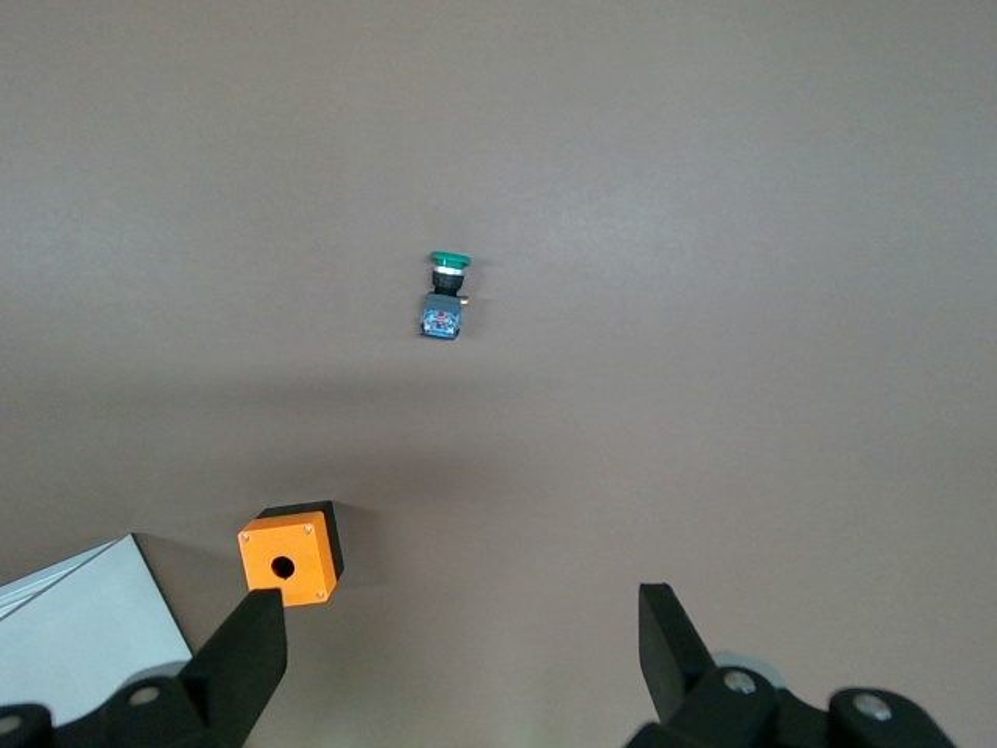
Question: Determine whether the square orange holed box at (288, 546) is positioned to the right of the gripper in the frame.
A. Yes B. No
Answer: B

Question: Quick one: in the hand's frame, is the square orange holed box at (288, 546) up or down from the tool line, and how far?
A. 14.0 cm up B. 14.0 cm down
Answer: B

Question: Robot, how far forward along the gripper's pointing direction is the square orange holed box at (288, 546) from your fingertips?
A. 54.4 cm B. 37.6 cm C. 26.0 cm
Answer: B

